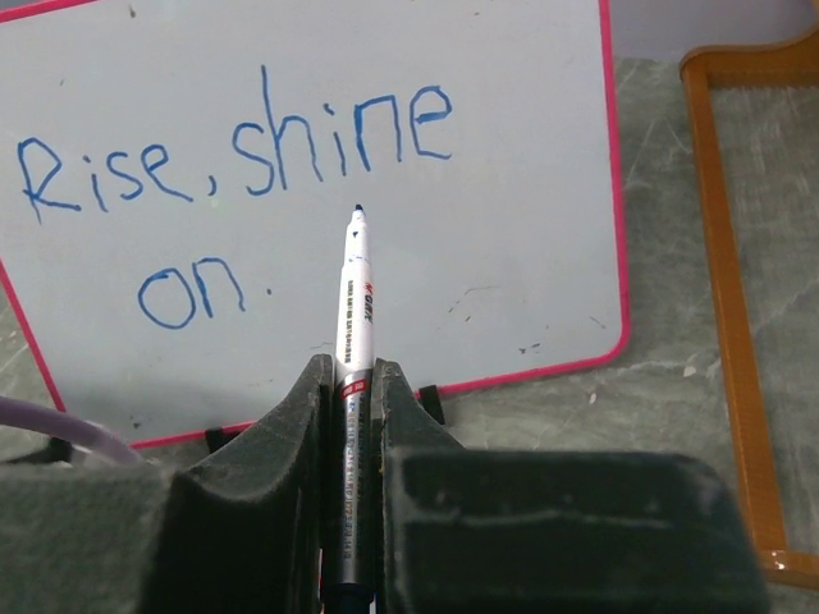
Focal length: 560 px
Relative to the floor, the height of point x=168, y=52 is 0.230 m.
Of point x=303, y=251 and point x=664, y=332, point x=303, y=251 is higher.
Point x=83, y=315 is 0.113 m above the floor.
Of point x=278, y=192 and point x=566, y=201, point x=278, y=192 is higher.
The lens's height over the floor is 0.399 m.
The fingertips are 0.267 m off the floor.
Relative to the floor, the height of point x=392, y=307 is 0.083 m.
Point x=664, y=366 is 0.000 m above the floor.
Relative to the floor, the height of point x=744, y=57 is 0.030 m.
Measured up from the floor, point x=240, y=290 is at 0.110 m.
